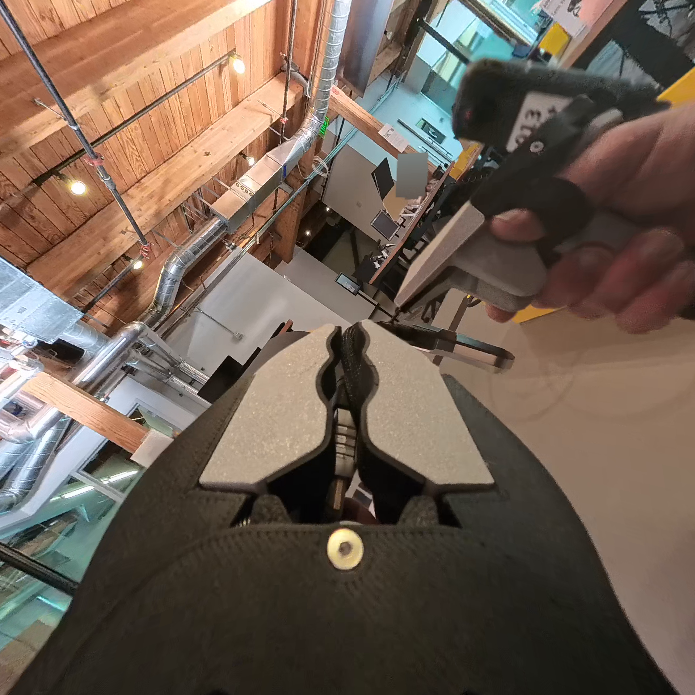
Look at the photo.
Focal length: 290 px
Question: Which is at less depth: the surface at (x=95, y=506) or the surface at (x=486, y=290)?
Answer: The surface at (x=486, y=290).

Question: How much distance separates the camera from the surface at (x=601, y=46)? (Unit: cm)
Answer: 113.0 cm.

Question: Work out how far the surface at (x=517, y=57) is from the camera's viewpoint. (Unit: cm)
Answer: 440.2 cm.

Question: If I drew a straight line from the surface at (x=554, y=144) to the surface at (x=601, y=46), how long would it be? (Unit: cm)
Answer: 170.4 cm.

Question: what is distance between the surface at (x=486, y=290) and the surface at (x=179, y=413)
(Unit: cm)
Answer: 431.1 cm.

